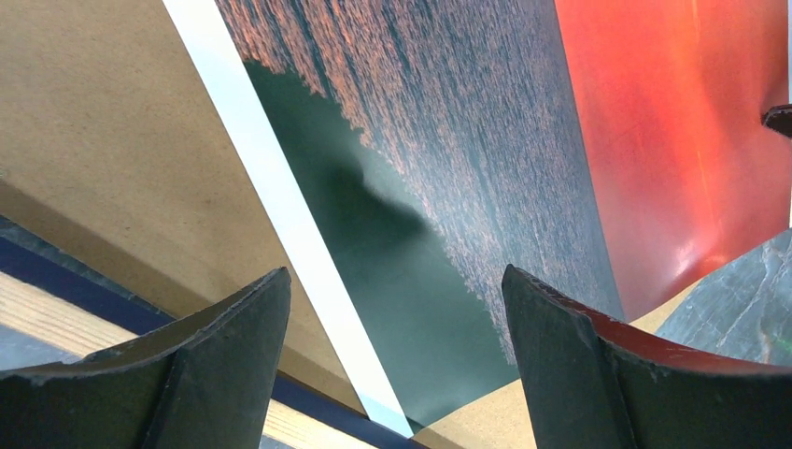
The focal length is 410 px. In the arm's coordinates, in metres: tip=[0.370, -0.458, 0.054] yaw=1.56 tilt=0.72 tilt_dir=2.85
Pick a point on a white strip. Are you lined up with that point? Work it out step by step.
White strip: at (260, 164)
Where the gripper would land if lowered vertically: (378, 252)
Gap right in the picture ≈ -0.047 m
Gap up in the picture ≈ 0.039 m
Picture right, in the arm's axes = (cos(yaw), sin(yaw)) = (cos(1.56), sin(1.56)) = (0.011, 1.000)
Picture up, in the arm's axes = (-sin(yaw), cos(yaw)) = (-1.000, 0.011)
Move = gap right * picture right + gap up * picture up = -0.047 * (0.011, 1.000) + 0.039 * (-1.000, 0.011) = (-0.040, -0.047) m
New position = tip + move = (0.370, -0.458) + (-0.040, -0.047) = (0.330, -0.505) m
Length of the move = sqrt((-0.040)^2 + (-0.047)^2) = 0.062 m
Lined up (within 0.02 m)? 0.062 >= 0.02, so no
